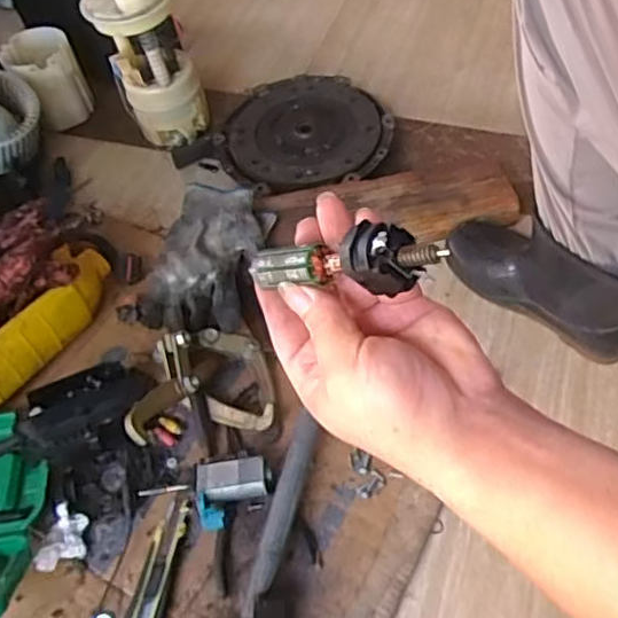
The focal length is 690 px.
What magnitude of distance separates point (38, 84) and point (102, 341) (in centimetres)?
44.8

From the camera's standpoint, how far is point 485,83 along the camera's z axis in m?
1.042

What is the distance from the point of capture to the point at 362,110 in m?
0.996

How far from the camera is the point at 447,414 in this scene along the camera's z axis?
0.300m

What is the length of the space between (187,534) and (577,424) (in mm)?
419

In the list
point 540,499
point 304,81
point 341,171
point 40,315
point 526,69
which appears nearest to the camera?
point 540,499

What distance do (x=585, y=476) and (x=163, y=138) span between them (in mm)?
899

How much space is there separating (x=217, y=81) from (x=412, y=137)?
35.1cm

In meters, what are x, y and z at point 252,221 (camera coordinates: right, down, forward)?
(-0.067, -0.107, 0.832)

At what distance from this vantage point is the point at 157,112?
3.311 ft

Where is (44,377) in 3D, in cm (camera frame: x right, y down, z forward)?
(-30.9, 7.8, 84.5)

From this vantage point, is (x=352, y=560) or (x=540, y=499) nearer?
(x=540, y=499)

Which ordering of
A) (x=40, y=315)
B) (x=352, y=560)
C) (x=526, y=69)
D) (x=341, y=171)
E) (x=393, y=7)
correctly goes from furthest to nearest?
(x=393, y=7) > (x=341, y=171) > (x=40, y=315) > (x=352, y=560) > (x=526, y=69)

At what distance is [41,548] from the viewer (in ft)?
2.351

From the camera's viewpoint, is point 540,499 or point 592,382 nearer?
point 540,499

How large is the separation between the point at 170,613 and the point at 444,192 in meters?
0.555

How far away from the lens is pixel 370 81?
1.062 m

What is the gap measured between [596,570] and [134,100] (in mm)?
921

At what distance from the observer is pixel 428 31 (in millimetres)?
1132

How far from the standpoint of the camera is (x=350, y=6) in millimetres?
1200

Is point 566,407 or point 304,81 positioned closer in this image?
point 566,407

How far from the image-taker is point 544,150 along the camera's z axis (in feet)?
1.869

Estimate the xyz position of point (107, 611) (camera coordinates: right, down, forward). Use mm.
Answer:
(-188, 282, 694)
